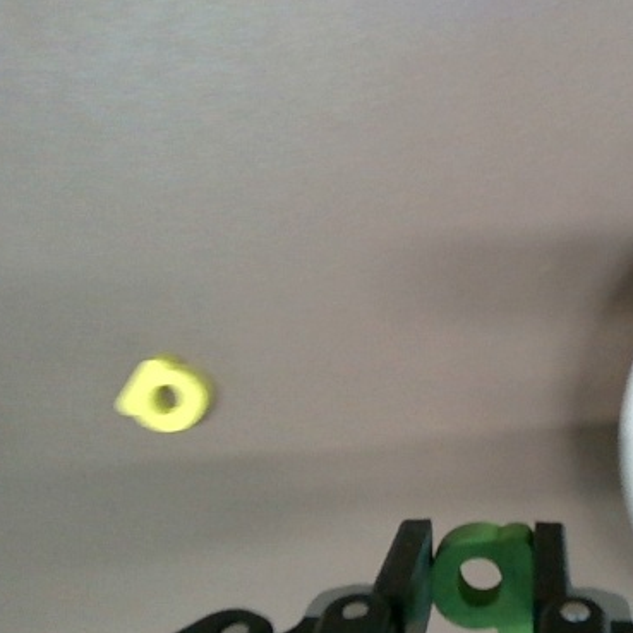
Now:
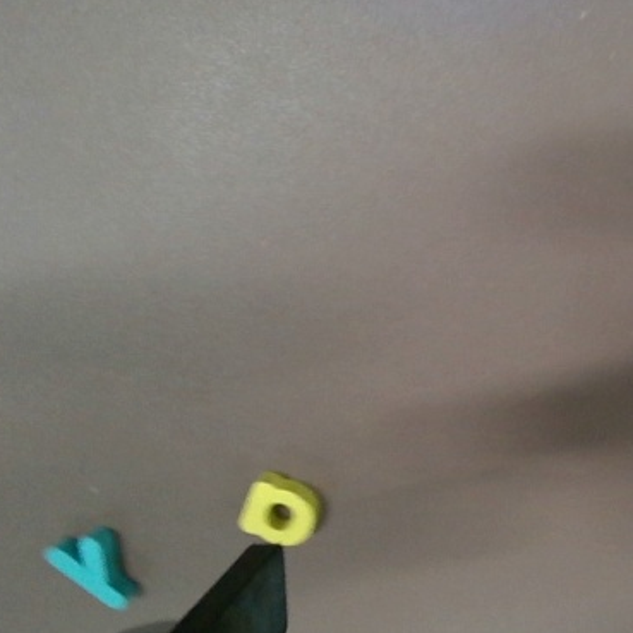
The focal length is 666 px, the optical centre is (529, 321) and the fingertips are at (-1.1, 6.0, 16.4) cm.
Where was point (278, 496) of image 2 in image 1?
[168, 378]
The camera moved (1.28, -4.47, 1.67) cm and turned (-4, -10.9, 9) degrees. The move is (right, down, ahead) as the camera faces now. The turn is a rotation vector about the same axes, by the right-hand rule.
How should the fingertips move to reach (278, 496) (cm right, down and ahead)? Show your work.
Match in image 1: (168, 378)
Lens distortion: small
With the camera's turn undone = (168, 378) rotated by (4, 10.9, -9) degrees = (328, 371)
Shift in y = 371 - 496 = -125 px
Pixels from centre = 371 - 321 = 50 px
Depth = (focal length * move down - pixels from centre * move ahead) / shift = (666 * (-4.47) - 50 * 1.67) / (-125) = (-2977.02 - 83.5) / (-125) = -3060.52 / (-125) = 24.5 cm
Right of the camera = (x - centre x) * depth / focal length = (278 - 529) * 24.5 / 666 = -9.2 cm
Down from the camera = (y - centre y) * depth / focal length = (496 - 321) * 24.5 / 666 = 6.4 cm
From the fingertips = (right, down, depth) - fingertips = (-9.2, 6.4, 24.5) - (-1.1, 6.0, 16.4) = (-8.1, 0.4, 8.1) cm
Would the fingertips close on that exact spot? no
